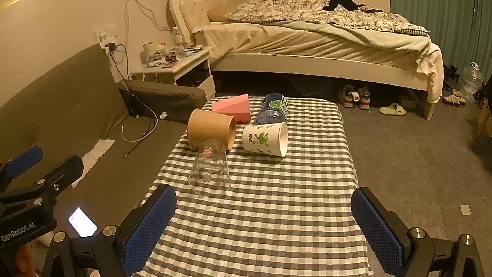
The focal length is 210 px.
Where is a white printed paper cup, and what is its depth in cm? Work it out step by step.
Pixel: (264, 139)
Endpoints: (242, 139), (287, 139)
Apparent size = 287 − 242 = 45 px
True size ≈ 9.1 cm
Distance = focal length × true size ÷ apparent size = 210 × 9.1 ÷ 45 = 42.5 cm
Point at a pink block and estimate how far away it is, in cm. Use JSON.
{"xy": [237, 107], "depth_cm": 50.6}
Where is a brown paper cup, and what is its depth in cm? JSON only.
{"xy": [205, 125], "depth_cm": 41.0}
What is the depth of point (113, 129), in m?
0.883
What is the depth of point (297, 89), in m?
1.765
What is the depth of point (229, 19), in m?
1.526
